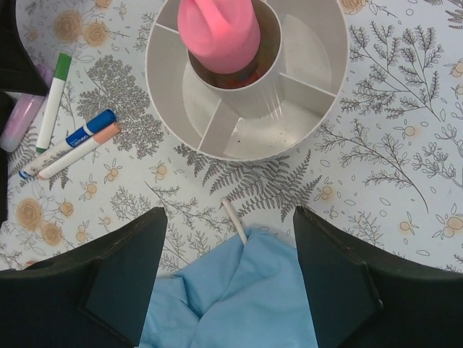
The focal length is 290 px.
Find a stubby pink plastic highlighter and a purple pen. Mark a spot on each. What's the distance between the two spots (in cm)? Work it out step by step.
Stubby pink plastic highlighter: pixel (219, 30), depth ~ 13.9 cm
Purple pen: pixel (24, 112), depth ~ 34.3 cm
Offset across the image ~ 24.6 cm
Depth offset = 34.3 - 13.9 = 20.4 cm
Straight-line distance = sqrt(offset across the image**2 + depth offset**2) = sqrt(24.6**2 + 20.4**2) = 32.0 cm
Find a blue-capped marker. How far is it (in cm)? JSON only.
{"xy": [106, 117], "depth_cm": 31.8}
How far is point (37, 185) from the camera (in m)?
0.356
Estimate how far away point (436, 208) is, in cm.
26.1
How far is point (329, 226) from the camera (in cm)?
11.2
